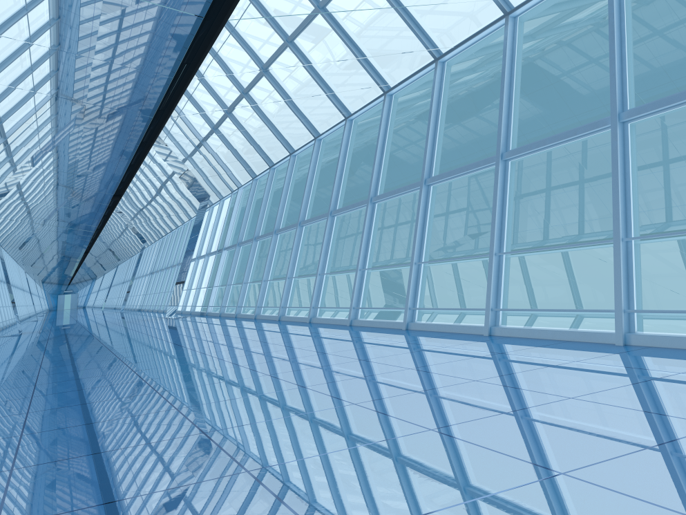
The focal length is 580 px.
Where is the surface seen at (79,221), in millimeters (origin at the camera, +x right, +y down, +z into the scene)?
(-9976, -1347, 22781)

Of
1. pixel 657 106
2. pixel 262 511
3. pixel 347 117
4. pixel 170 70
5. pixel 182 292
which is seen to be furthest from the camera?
pixel 182 292

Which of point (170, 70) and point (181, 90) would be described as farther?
point (181, 90)

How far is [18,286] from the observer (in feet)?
122

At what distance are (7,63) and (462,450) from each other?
7.64 m

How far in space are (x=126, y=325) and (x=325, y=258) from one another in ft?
31.8

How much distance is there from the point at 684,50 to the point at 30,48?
198 ft

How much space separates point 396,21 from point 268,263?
34.6 ft

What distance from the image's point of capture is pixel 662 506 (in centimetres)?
227

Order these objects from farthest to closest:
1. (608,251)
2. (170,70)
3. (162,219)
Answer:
(608,251) > (162,219) > (170,70)

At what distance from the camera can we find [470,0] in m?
7.26

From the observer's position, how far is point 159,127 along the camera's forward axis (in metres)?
10.5

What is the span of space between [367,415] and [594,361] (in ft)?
7.17

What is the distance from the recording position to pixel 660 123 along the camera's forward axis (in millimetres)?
52444

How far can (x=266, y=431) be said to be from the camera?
3877 mm

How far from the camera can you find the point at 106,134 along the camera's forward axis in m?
10.6

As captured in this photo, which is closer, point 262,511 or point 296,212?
point 262,511

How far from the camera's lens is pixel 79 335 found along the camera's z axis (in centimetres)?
1655

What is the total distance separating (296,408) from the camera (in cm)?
447

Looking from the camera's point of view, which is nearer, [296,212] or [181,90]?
[181,90]

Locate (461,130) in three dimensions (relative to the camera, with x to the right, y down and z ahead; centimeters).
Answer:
(935, -964, 4514)

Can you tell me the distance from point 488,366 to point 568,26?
5438 centimetres

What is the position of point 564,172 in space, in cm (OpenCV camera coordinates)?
(1876, -695, 4952)
